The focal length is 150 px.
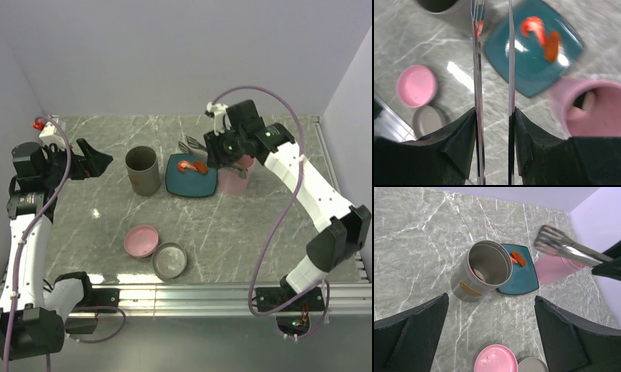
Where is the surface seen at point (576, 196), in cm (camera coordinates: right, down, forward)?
(41.6, -43.9, 78.2)

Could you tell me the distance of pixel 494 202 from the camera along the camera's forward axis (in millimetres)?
614

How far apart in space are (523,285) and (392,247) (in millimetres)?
396

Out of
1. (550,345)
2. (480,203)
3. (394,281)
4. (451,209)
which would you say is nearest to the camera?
(550,345)

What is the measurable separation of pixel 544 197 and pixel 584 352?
807mm

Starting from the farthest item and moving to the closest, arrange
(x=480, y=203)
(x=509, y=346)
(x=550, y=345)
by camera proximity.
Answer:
(x=480, y=203), (x=509, y=346), (x=550, y=345)

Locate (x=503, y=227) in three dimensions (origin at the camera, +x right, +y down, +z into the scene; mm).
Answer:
(25, -208, 590)

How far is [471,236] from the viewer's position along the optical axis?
0.505 metres

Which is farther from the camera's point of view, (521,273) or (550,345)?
(521,273)

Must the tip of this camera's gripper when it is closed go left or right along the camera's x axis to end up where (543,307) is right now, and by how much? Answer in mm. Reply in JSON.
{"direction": "right", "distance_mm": 43}

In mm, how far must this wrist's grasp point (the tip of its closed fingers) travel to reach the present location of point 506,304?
338

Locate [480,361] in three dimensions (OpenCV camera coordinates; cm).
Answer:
(-4.2, 20.5, 38.1)

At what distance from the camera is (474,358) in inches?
15.05

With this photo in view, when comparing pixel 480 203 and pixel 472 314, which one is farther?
pixel 480 203

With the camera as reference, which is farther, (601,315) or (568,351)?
(601,315)

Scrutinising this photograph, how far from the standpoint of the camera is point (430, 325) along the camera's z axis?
0.366ft

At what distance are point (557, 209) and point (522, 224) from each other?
0.336 meters

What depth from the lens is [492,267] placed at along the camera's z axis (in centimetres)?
40.3

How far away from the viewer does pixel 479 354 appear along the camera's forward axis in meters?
0.373

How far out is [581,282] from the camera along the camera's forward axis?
71.2 centimetres

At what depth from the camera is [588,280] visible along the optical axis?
2.457 feet

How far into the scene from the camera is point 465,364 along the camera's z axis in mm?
369

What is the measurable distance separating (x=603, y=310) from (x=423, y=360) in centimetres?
84.0

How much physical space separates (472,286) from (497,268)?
97 mm

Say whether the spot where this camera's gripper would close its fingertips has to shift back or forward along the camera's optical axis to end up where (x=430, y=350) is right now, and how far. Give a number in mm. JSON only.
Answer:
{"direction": "back", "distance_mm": 37}

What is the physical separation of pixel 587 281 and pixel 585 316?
19.0cm

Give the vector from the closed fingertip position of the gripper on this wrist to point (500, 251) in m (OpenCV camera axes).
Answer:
(0.014, -0.085, 0.207)
